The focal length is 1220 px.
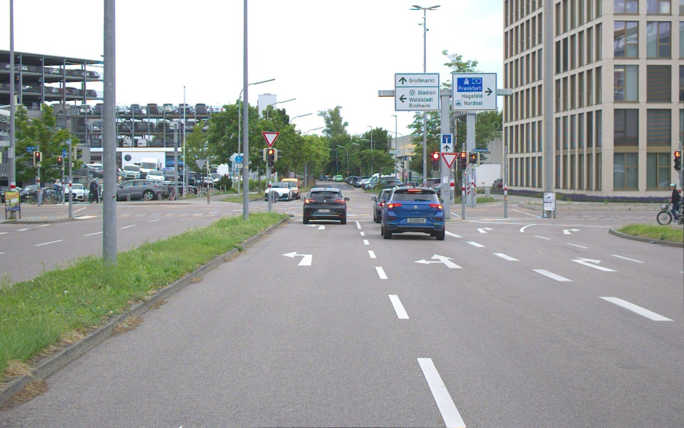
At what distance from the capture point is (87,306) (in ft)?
42.5

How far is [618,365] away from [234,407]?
145 inches

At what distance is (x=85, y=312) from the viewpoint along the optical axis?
1249 centimetres

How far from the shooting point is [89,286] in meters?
15.1

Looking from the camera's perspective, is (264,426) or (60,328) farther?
(60,328)

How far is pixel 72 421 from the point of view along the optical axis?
7.84 meters

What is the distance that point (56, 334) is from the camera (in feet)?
33.0

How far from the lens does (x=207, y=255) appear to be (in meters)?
22.3

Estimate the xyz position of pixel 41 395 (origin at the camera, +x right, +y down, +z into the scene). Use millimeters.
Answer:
(-2109, 1302, 8634)

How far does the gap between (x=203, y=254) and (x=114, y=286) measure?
7160 mm

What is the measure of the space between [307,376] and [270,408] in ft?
4.45

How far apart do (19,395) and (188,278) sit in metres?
9.10

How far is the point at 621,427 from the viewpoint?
7.78 metres

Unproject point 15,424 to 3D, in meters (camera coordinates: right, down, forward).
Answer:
(-2.04, 1.34, 7.67)

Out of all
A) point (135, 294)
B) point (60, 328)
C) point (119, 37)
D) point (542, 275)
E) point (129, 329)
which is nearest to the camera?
point (60, 328)

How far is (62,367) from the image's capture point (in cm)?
957

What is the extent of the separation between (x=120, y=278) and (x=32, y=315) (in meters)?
2.83

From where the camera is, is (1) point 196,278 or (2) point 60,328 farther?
(1) point 196,278

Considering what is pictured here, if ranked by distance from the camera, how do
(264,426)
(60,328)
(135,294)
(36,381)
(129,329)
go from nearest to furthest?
(264,426)
(36,381)
(60,328)
(129,329)
(135,294)

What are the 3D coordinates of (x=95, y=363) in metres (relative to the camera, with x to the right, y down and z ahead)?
(-2.06, 1.28, 10.27)

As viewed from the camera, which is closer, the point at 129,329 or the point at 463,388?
the point at 463,388

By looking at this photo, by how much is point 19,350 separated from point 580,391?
4.18 metres

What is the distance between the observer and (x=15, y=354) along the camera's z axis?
346 inches
